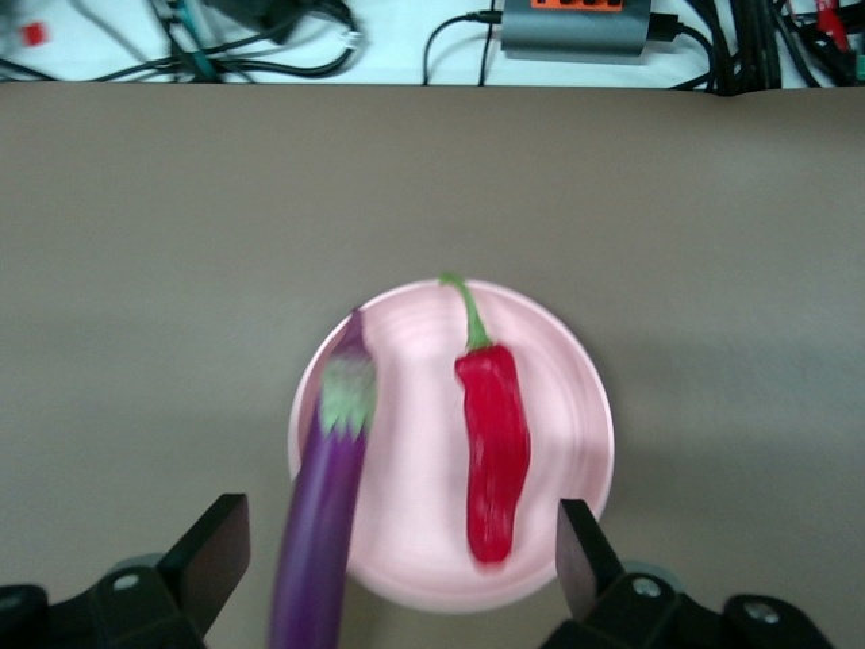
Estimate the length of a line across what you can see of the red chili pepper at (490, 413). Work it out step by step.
Real size ≈ 14.4 cm
Endpoints: (480, 319), (506, 557)
Size in pixels = √((506 - 480)² + (557 - 319)²) = 239 px
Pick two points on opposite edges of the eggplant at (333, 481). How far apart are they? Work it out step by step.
Real size ≈ 3.5 cm
Endpoints: (298, 476), (358, 486)
Size in pixels = √((358 - 298)² + (486 - 476)²) = 61 px
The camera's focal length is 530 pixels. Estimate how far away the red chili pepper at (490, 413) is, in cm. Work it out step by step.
Depth = focal length × real size / size in pixels = 530 × 14.4 / 239 = 31.9 cm
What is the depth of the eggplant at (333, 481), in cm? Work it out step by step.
Depth = focal length × real size / size in pixels = 530 × 3.5 / 61 = 30.4 cm
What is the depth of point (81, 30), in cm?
45.2
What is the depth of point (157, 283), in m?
0.38
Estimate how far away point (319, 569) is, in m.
0.29
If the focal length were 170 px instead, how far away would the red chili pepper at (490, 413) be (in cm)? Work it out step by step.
Depth = focal length × real size / size in pixels = 170 × 14.4 / 239 = 10.2 cm
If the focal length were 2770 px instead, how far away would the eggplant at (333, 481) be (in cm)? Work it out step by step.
Depth = focal length × real size / size in pixels = 2770 × 3.5 / 61 = 158.9 cm
